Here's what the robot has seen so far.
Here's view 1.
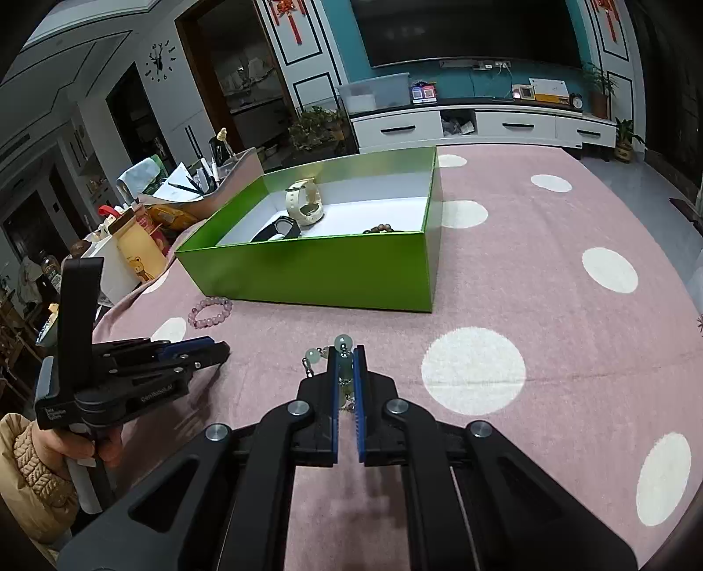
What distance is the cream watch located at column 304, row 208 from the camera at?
14.3 in.
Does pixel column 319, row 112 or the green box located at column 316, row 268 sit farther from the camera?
Pixel column 319, row 112.
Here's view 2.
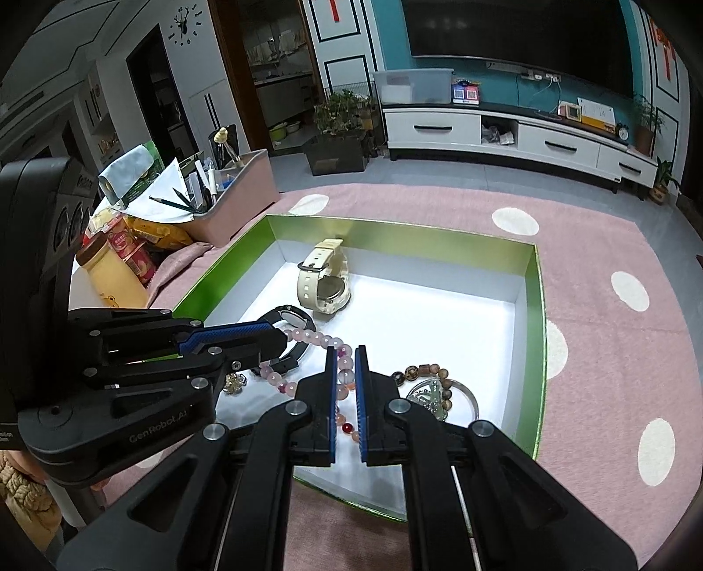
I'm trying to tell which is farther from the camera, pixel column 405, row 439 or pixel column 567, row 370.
Pixel column 567, row 370.
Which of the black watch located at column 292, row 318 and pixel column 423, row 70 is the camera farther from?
Pixel column 423, row 70.
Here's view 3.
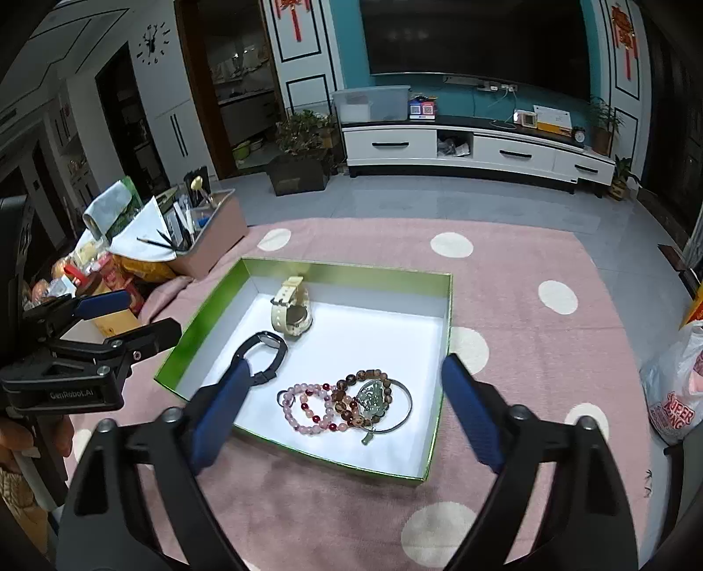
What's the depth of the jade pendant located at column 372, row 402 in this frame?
9.7 in.
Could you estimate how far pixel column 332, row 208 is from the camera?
59.7 in.
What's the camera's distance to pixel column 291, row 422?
9.8 in.
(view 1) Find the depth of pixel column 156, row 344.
7.7 in.
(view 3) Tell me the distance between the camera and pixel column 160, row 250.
15.8 in.
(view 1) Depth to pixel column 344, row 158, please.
13.4 in.
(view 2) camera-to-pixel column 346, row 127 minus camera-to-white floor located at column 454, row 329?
56.4 in.
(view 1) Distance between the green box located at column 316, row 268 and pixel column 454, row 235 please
6.2 in.
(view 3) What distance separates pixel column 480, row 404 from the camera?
2.8 in.
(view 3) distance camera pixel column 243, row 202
71.7 in.
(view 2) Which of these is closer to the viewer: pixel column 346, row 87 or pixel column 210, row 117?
Pixel column 346, row 87.
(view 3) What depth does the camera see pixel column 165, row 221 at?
18.4 in.
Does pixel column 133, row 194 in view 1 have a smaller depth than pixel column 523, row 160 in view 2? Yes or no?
Yes.
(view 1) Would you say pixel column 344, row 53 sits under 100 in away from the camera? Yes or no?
Yes.
